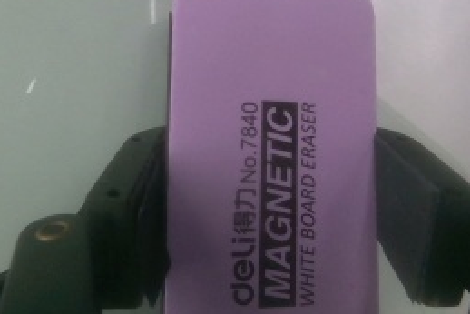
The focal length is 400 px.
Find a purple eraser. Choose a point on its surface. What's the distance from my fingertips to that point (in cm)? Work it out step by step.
Where the fingertips would meet: at (262, 158), depth ≈ 11.4 cm
Purple eraser: at (273, 284), depth ≈ 7.9 cm
Forward = object depth - fingertip depth = 7.9 - 11.4 = -3.5 cm
Right of the fingertips ≈ -0.1 cm
Down from the fingertips ≈ 2.3 cm
Straight-line distance = √(forward² + right² + down²) = √((-3.5)² + (-0.1)² + 2.3²) = 4.2 cm
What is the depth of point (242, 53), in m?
0.083
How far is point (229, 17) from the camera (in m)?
0.084
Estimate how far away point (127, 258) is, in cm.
6.6
